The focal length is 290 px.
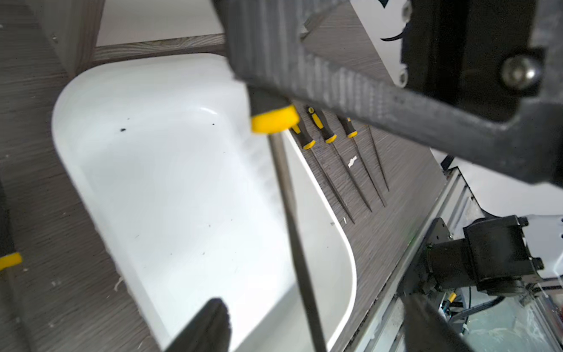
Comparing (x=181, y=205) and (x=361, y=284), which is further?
(x=361, y=284)

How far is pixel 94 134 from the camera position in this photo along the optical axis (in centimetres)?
22.6

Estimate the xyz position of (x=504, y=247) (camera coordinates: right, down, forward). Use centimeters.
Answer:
(27.7, 8.3, 33.2)

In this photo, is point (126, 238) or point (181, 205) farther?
point (181, 205)

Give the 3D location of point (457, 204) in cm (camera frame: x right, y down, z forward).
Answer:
(36.7, 5.4, 56.2)

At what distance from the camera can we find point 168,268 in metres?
0.233

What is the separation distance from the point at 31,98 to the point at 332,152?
1.008ft

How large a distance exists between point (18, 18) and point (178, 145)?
0.145m

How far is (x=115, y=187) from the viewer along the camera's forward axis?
0.230 meters

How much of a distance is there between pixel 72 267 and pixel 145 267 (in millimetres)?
42

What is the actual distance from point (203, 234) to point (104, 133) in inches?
4.19

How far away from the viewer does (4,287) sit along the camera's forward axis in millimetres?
190

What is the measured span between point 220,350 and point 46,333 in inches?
6.23

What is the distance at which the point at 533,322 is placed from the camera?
1.847 feet

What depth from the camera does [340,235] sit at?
0.877 ft

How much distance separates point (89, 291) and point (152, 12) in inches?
7.76

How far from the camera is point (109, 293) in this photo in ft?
0.707

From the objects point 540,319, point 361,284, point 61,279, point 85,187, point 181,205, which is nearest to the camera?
point 85,187

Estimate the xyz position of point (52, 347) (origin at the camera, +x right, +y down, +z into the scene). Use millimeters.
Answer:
(-134, 94, 194)

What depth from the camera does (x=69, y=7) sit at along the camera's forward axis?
19.5 centimetres

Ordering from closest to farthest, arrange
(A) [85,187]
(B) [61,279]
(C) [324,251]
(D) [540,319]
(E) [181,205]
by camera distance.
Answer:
(A) [85,187]
(B) [61,279]
(E) [181,205]
(C) [324,251]
(D) [540,319]

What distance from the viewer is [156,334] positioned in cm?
16.4

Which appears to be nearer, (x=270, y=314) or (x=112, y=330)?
(x=112, y=330)
